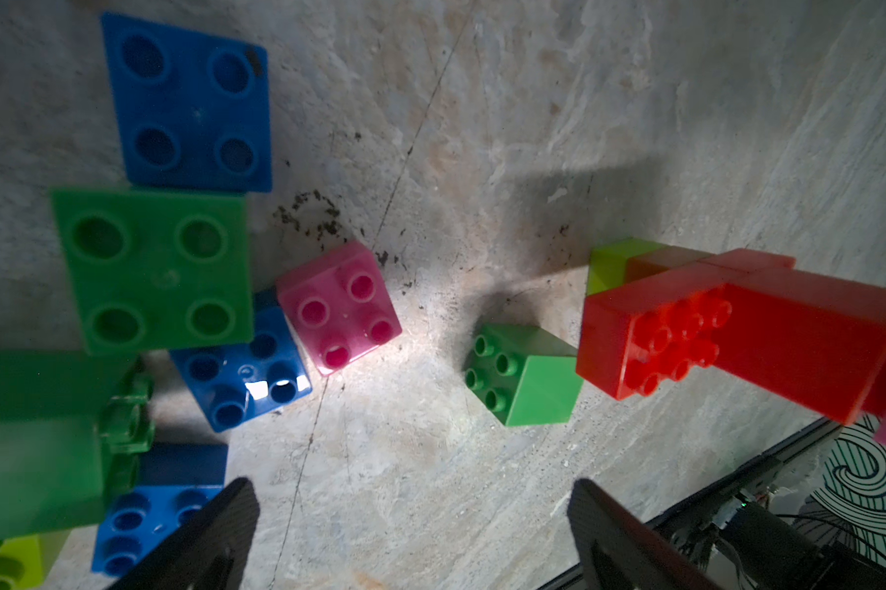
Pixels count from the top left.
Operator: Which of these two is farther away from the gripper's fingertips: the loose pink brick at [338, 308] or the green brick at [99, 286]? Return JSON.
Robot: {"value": "green brick"}
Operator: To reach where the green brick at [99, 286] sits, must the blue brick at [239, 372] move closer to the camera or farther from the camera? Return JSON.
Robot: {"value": "closer"}
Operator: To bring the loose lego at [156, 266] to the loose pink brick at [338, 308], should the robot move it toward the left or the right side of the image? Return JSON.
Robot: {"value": "right"}
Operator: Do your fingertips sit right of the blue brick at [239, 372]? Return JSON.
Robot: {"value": true}
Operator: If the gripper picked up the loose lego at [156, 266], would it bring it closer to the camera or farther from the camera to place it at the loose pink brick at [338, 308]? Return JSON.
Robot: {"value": "farther"}
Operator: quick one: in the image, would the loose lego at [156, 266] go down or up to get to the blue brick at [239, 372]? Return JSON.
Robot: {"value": "down"}
